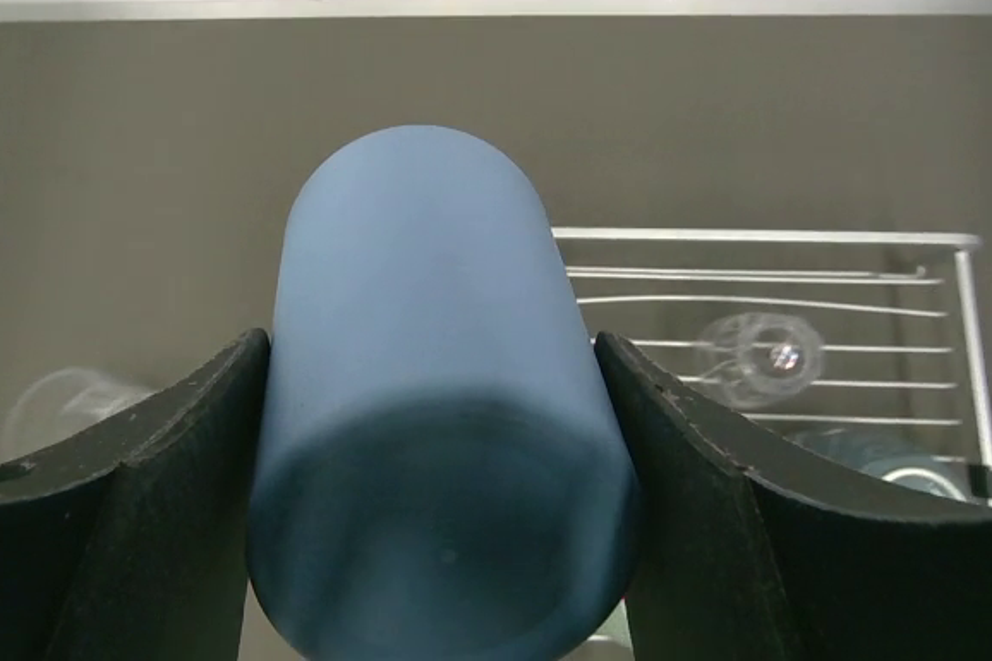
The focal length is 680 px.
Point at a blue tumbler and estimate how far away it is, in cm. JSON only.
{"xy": [447, 493], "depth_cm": 10.5}
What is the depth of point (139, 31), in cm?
62.4
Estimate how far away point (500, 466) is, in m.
0.104
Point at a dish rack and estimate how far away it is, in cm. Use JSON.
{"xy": [886, 296], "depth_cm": 50.3}
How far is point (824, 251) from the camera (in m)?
0.515
